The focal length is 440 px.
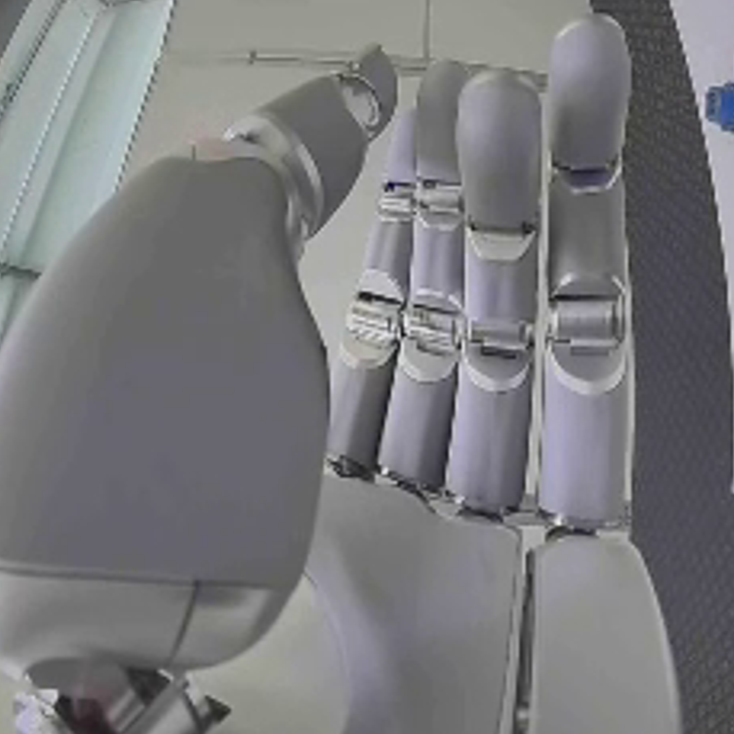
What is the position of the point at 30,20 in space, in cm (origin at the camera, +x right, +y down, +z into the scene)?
(-133.2, -104.3, 114.1)

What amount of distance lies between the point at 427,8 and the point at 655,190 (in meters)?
1.04

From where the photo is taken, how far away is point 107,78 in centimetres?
142.6

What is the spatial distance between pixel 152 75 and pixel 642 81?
145.7 centimetres

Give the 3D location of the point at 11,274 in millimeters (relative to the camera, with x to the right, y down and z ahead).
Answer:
(-1419, -224, 1365)

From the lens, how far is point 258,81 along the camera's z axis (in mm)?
1149

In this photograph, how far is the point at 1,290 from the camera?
1.36m

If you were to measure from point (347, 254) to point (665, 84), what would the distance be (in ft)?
2.47

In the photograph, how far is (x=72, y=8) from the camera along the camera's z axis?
134.1 centimetres

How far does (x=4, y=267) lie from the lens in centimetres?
135.2

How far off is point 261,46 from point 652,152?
3.975ft

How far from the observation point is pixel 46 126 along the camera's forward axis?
1.42 m

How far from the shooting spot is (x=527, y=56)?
1.03 metres

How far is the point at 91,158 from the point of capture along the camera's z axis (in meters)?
1.41

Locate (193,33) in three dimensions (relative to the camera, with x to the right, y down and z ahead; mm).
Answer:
(-575, -889, 1202)

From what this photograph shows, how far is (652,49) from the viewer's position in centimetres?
27.4
